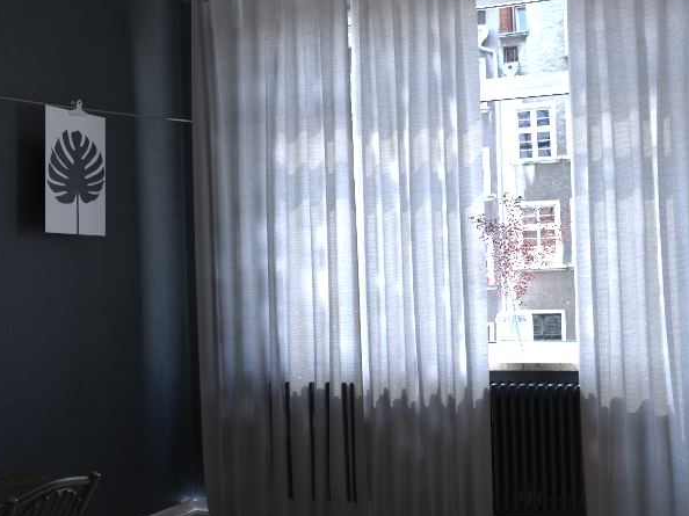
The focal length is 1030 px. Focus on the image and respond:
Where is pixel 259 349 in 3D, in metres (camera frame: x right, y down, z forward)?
(-0.44, 0.47, 5.37)

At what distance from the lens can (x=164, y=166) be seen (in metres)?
5.64

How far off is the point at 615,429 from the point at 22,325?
2.68m

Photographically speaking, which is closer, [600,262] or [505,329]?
[600,262]

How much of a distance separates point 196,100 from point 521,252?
1932 mm

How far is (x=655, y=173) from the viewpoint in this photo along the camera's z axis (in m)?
4.48

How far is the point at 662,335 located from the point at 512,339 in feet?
2.49

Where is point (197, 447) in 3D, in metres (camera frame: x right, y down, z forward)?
(-0.80, 1.04, 5.77)

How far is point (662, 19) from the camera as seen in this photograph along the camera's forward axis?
4419 mm

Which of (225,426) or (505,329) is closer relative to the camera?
(505,329)

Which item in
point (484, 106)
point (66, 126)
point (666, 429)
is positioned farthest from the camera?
point (484, 106)

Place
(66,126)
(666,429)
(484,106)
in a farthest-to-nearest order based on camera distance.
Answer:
(484,106), (66,126), (666,429)

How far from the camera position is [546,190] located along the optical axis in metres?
5.10

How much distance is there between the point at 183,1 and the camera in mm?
5560

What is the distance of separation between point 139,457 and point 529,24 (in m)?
2.97

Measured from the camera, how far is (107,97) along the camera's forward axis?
5.24m

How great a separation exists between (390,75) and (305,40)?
20.3 inches

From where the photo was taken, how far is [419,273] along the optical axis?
195 inches

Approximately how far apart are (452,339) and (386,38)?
1.51m

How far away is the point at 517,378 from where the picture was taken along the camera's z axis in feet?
16.3

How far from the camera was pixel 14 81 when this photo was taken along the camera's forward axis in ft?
15.3

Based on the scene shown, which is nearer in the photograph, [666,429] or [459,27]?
[666,429]

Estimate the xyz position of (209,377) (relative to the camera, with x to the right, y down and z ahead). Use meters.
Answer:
(-0.71, 0.63, 5.52)
